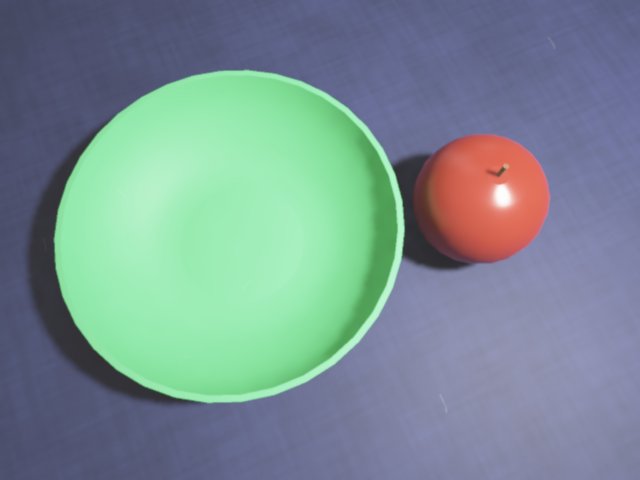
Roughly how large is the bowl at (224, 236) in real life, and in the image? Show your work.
Physical span ≈ 17.8 cm
Edge pixels: (55, 236), (402, 236)
Apparent span = 402 − 55 = 347 px
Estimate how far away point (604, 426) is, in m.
0.27
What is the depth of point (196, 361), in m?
0.26
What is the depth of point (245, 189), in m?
0.30
